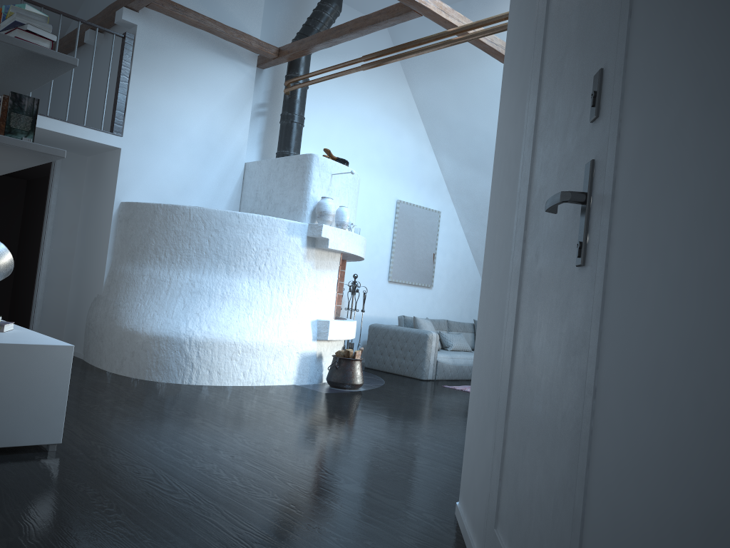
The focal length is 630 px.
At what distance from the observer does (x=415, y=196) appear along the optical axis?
9.46 m

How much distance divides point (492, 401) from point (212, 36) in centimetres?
591

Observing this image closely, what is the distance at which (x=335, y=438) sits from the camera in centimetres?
398

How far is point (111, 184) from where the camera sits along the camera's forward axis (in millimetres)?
6298

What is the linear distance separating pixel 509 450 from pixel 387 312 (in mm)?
7317

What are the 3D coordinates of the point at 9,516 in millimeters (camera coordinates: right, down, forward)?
(-1224, 833, 2177)

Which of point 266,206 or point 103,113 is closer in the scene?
point 103,113

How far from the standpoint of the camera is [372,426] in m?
4.51

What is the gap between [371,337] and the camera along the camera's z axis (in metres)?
8.50

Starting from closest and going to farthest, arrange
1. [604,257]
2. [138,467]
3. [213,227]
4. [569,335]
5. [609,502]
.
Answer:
1. [609,502]
2. [604,257]
3. [569,335]
4. [138,467]
5. [213,227]

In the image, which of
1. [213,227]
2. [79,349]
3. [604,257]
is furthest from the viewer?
[79,349]

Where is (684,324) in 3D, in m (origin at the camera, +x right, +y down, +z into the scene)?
(0.41, 0.06, 0.81)

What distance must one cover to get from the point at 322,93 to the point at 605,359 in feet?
24.8

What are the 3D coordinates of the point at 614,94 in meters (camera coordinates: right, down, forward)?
(0.47, -0.34, 1.19)

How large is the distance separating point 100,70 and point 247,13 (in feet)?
5.68

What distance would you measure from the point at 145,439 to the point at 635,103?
3.11 m

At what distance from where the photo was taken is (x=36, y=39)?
294 cm

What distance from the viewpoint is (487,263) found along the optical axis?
2.68 meters

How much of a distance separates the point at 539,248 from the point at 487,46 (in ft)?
16.4

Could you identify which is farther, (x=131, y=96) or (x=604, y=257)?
(x=131, y=96)

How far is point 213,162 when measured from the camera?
692cm

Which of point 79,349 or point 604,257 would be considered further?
point 79,349

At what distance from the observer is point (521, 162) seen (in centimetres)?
211
